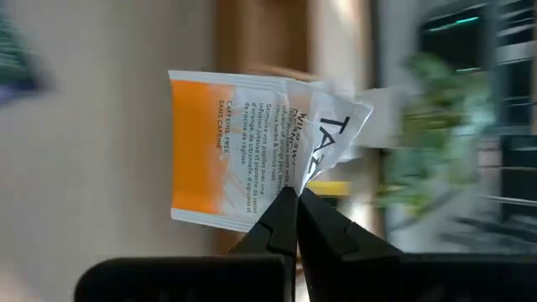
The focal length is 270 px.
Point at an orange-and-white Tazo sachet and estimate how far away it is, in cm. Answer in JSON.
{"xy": [265, 130], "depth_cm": 10.6}
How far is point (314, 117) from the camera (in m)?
0.100
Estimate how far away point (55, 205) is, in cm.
15.4
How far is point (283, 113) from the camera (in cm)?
10.3
